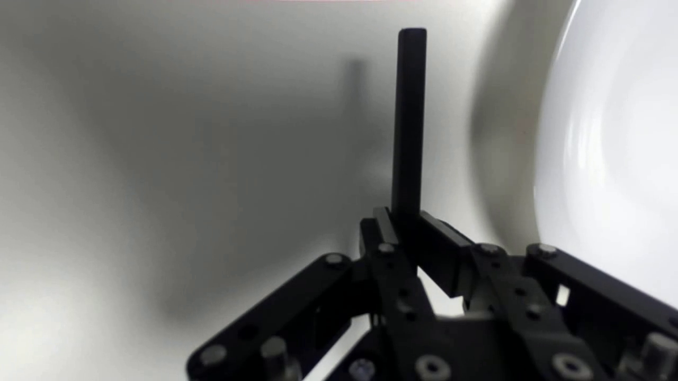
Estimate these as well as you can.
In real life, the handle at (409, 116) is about 7.4 cm long.
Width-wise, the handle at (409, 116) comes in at 1.1 cm.
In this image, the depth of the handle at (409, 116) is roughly 14.3 cm.
